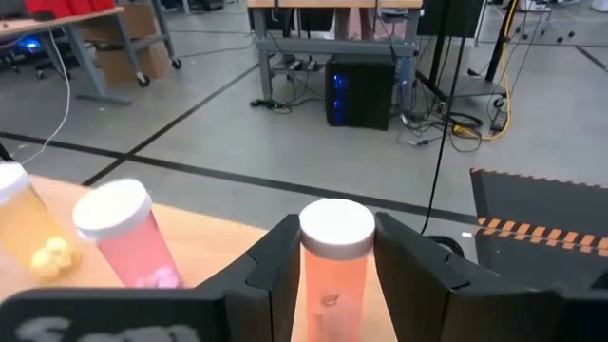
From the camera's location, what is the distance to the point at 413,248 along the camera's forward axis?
76 mm

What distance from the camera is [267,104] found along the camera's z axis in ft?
8.77

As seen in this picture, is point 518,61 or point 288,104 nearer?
point 288,104

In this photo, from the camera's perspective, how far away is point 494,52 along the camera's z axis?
8.191ft

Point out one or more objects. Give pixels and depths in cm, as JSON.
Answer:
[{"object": "pink medicine bottle", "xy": [327, 261], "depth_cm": 10.5}, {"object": "pink shelf bottle", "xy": [124, 237], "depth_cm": 12.0}]

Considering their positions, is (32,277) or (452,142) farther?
(452,142)

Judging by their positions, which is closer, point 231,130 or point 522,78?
point 231,130

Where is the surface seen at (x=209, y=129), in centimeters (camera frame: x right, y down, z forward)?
(-75.0, -33.9, 240.4)

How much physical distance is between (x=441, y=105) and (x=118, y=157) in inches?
96.67

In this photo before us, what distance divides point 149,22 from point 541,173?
3.66 meters

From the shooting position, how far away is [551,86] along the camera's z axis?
2.77 m

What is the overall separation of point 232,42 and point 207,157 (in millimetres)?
2975

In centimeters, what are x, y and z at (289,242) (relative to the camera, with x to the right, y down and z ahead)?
(-0.4, 1.8, 8.0)

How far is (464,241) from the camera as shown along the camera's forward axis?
4.689 feet

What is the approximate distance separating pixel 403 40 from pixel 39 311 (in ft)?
7.91

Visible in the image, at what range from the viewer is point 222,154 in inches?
83.07

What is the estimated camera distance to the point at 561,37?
3.84 m

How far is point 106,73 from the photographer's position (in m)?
3.21
